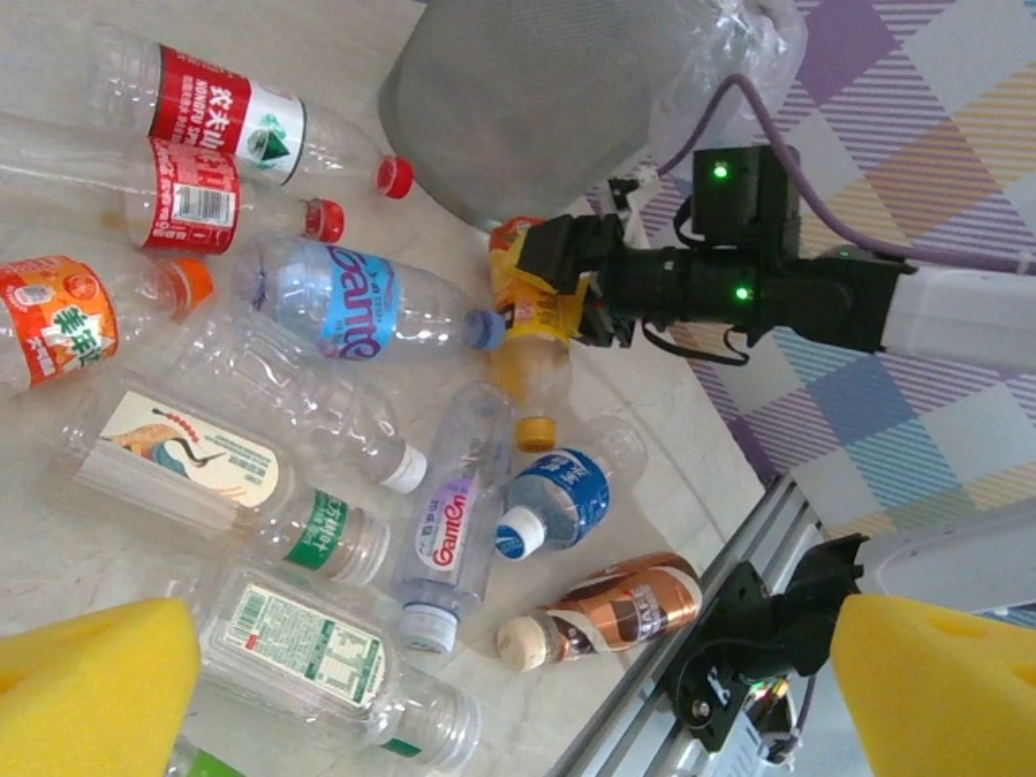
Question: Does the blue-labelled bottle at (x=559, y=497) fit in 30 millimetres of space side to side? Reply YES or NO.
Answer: NO

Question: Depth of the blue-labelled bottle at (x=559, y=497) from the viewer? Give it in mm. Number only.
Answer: 431

